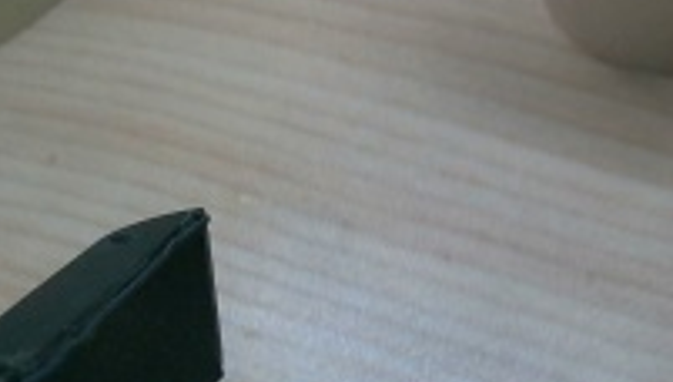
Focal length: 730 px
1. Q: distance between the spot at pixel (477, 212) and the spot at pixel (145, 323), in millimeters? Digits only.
73
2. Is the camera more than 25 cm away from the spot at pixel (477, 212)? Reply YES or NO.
NO.
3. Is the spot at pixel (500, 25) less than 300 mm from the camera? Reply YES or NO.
YES.
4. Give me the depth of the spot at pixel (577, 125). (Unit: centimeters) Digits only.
14.0
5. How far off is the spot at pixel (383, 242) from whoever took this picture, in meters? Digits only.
0.135
